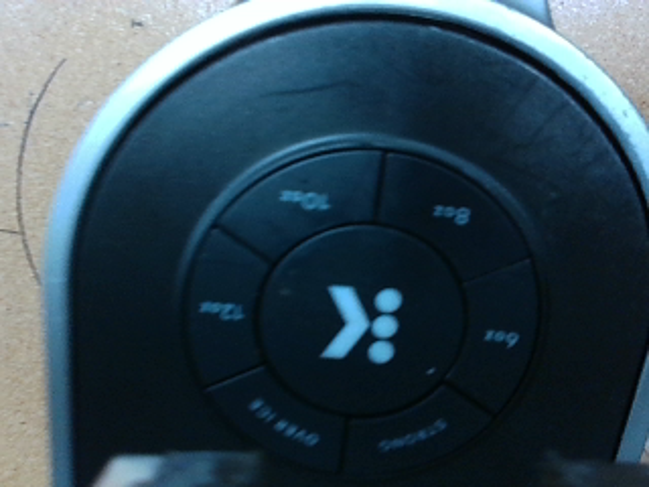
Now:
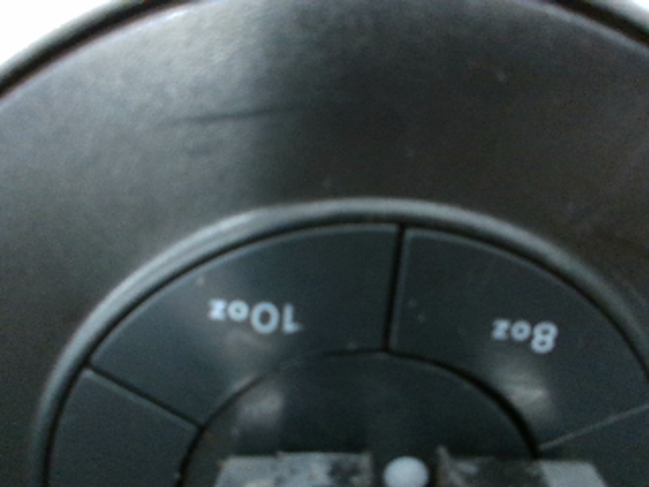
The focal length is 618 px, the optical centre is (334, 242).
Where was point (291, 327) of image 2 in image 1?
[324, 206]
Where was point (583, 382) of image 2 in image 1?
[485, 244]
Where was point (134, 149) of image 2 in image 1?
[248, 107]
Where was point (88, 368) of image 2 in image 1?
[216, 227]
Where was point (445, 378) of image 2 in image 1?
[408, 239]
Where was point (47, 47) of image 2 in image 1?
[208, 54]
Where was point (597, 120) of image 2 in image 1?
[487, 96]
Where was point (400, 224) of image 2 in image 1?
[384, 150]
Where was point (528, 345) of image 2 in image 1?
[453, 220]
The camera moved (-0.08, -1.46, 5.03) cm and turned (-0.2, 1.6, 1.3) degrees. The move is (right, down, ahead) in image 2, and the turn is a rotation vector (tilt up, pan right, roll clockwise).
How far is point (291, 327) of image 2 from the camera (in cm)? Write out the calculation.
In image 1: (324, 206)
Lens distortion: small
Corrected for the turn = (324, 206) rotated by (0.2, -1.6, -1.3) degrees = (306, 204)
Disparity in y = 204 − 327 = -123 px
Pixels from centre = 204 − 242 = -38 px
Depth = (focal length × move down − pixels from centre × move ahead) / disparity = (618 × (-1.46) − (-38) × 5.03) / (-123) = (-902.28 − (-191.14)) / (-123) = -711.14 / (-123) = 5.8 cm
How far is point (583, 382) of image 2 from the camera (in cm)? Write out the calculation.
In image 1: (485, 244)
Lens distortion: small
Corrected for the turn = (485, 244) rotated by (0.2, -1.6, -1.3) degrees = (467, 239)
Disparity in y = 239 − 382 = -143 px
Pixels from centre = 239 − 242 = -3 px
Depth = (focal length × move down − pixels from centre × move ahead) / disparity = (618 × (-1.46) − (-3) × 5.03) / (-143) = (-902.28 − (-15.09)) / (-143) = -887.19 / (-143) = 6.2 cm
